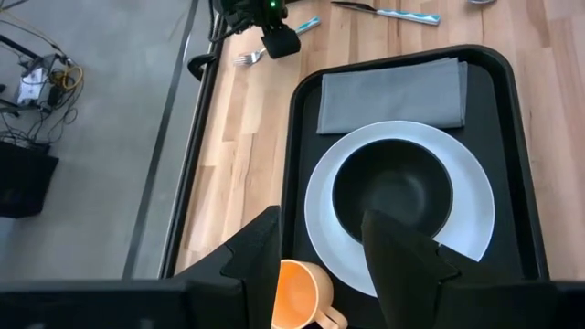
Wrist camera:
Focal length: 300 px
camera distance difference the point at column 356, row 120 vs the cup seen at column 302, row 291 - 103 millimeters
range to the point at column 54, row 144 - 2341 millimeters
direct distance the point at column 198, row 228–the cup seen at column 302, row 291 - 263 millimeters
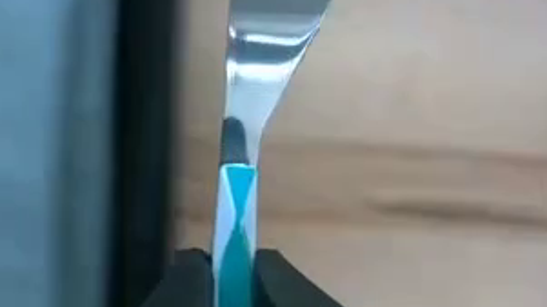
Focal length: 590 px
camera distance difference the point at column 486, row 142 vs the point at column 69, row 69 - 29 millimeters
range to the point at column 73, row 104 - 166 millimeters
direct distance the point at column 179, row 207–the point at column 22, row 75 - 60 millimeters
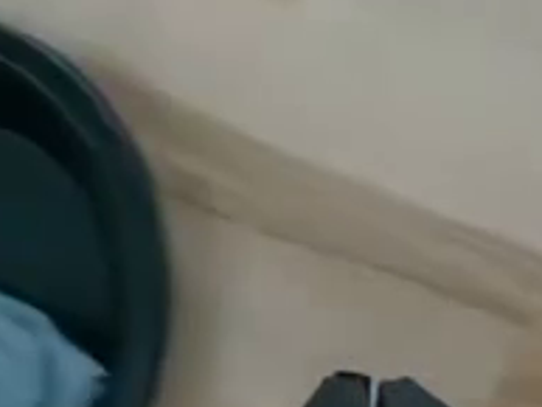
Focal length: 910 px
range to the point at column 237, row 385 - 207 millimeters
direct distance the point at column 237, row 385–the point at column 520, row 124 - 86 millimeters
